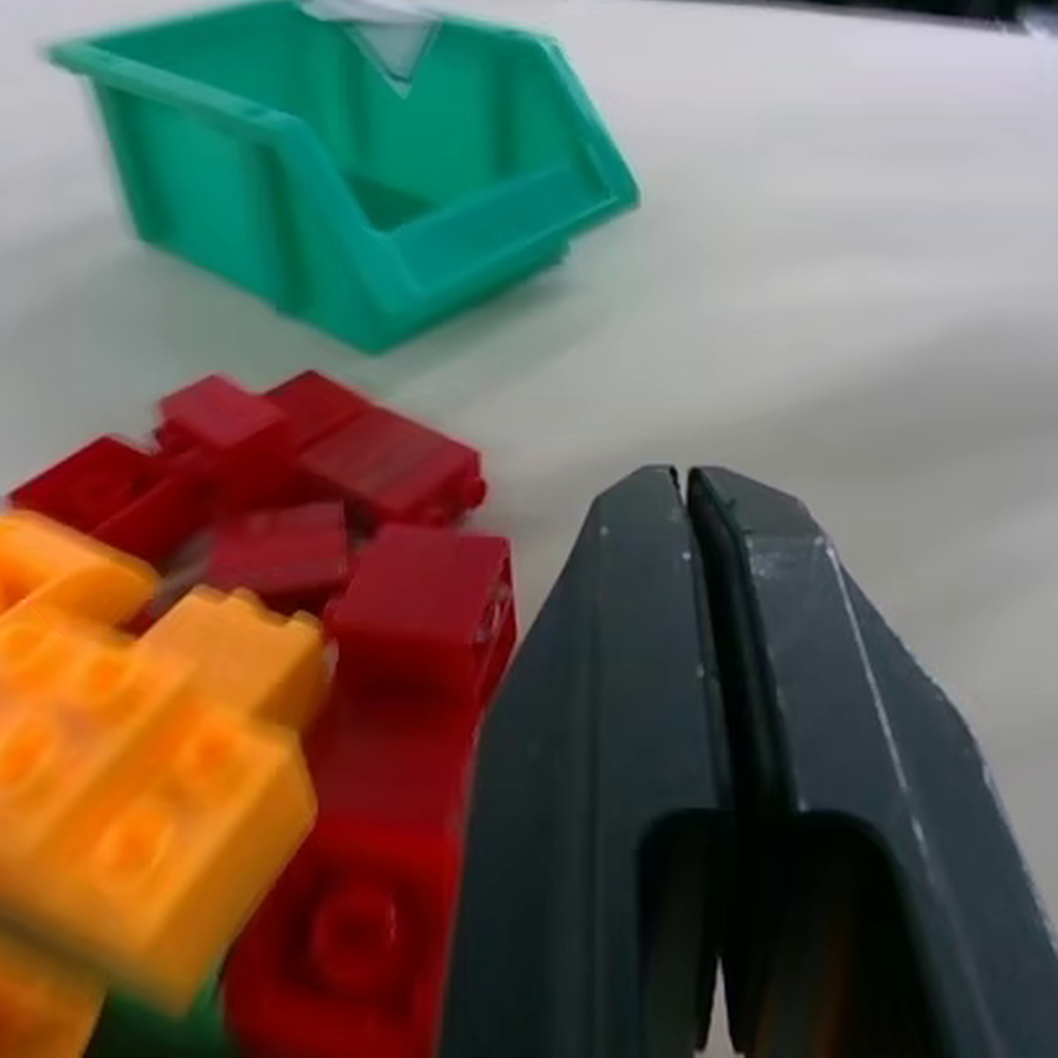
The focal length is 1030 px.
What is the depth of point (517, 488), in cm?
26.4
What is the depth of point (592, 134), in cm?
35.4
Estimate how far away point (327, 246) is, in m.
0.298
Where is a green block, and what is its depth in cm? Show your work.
Position in the image: (340, 121)
Endpoints: (142, 236), (544, 38)
Size in pixels = sqrt((544 - 142)**2 + (236 - 38)**2) = 448 px
True size ~ 16.2 cm
Distance from the camera = focal length * true size / size in pixels = 1030 * 16.2 / 448 = 37.2 cm
